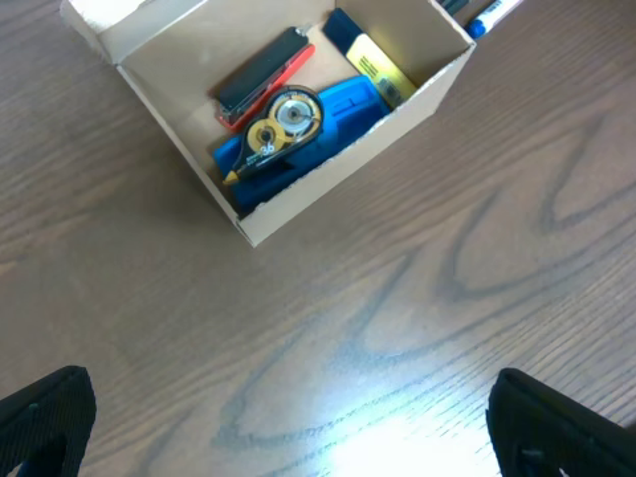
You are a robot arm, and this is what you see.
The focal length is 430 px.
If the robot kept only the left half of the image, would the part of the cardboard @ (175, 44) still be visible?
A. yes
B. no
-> A
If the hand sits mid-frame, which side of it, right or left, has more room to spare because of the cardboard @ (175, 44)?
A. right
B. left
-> A
